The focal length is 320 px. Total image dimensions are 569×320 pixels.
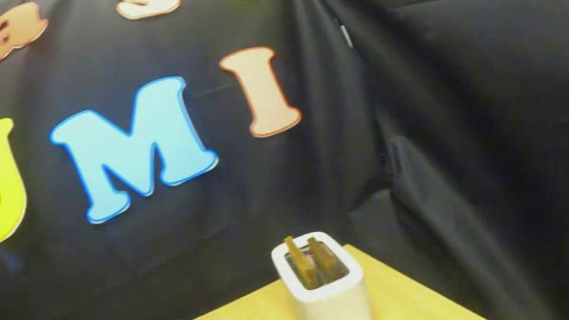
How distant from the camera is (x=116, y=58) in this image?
723 millimetres

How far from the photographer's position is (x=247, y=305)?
0.673 m

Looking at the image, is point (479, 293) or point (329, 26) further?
point (329, 26)

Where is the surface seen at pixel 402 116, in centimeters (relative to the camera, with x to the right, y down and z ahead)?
(37.1, -17.6, 94.7)

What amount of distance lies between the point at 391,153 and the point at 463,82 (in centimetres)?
37.7

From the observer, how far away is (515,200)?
67.6 cm

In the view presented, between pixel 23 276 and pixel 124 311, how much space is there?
308mm

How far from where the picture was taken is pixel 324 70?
3.334ft

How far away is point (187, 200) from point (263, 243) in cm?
26.4

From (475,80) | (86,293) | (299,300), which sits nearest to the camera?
(299,300)

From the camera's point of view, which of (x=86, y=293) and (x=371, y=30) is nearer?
(x=86, y=293)

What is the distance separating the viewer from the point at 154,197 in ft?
2.406

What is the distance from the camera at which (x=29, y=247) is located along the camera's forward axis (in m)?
0.550

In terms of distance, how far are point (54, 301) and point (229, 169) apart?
25.07 inches

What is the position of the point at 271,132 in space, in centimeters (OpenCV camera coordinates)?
(-3.8, -9.2, 92.1)

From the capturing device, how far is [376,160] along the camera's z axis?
3.320ft

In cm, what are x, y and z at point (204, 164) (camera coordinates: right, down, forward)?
(-20.9, 0.9, 80.8)

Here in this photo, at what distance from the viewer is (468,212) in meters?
0.814

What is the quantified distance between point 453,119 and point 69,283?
1152 millimetres

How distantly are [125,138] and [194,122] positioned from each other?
192mm

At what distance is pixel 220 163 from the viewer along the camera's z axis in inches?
32.83

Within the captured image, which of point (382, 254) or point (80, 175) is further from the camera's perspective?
point (382, 254)

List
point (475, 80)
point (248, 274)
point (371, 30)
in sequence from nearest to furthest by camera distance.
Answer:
1. point (475, 80)
2. point (248, 274)
3. point (371, 30)
